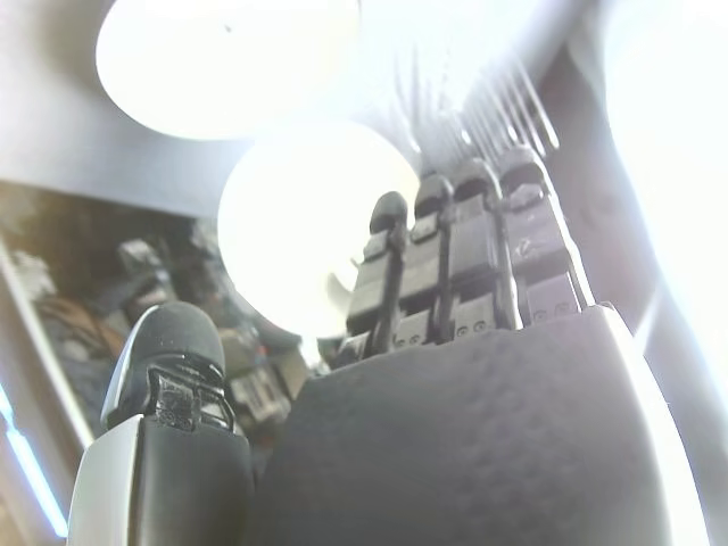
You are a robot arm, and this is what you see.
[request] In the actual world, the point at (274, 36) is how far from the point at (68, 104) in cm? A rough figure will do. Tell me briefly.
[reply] About 16 cm apart.
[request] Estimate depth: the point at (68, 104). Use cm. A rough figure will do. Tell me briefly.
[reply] Close to 27 cm.
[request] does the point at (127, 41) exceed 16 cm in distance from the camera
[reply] yes
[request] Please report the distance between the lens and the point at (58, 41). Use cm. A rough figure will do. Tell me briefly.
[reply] It's roughly 22 cm from the lens.
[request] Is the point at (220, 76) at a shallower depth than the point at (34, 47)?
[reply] no
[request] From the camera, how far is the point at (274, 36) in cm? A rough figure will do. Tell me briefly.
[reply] Somewhere near 30 cm.
